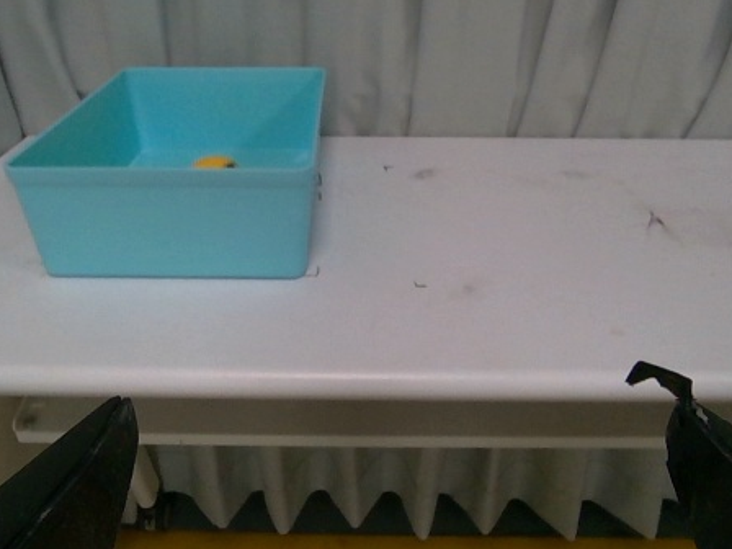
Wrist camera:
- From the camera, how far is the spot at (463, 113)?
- About 764 mm
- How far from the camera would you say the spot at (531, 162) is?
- About 763 mm
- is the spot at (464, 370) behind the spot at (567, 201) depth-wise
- Nope
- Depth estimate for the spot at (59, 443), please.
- About 83 mm
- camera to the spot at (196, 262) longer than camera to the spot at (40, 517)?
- Yep
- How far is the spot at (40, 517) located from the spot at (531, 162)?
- About 744 mm
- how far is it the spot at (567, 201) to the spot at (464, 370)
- About 291 mm
